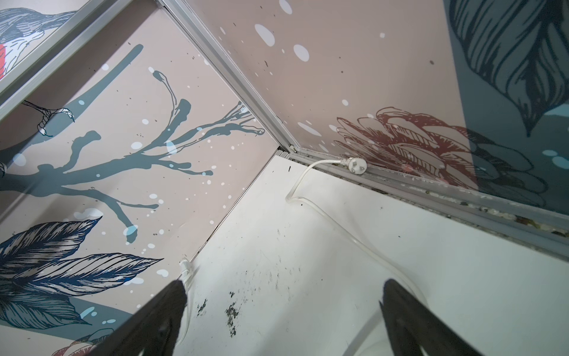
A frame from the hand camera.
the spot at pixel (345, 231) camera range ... 28.6 centimetres
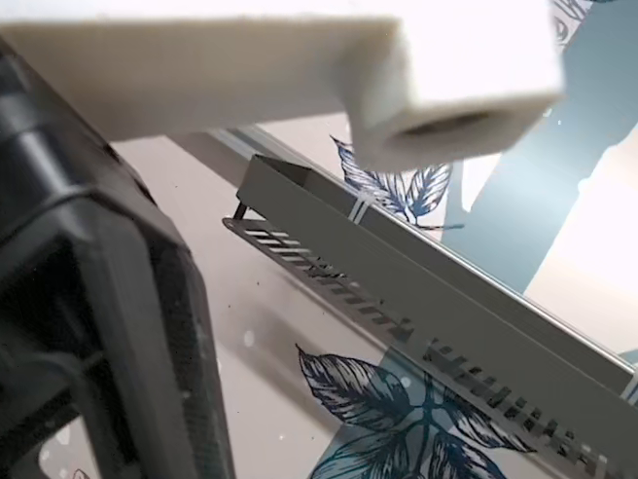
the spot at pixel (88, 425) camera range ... 8.0 centimetres
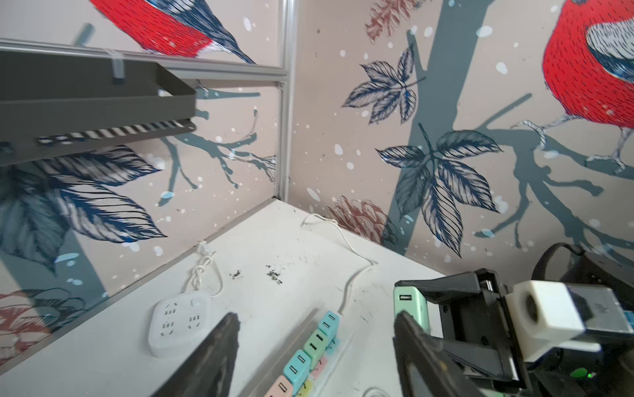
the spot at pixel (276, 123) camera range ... 78.8 centimetres
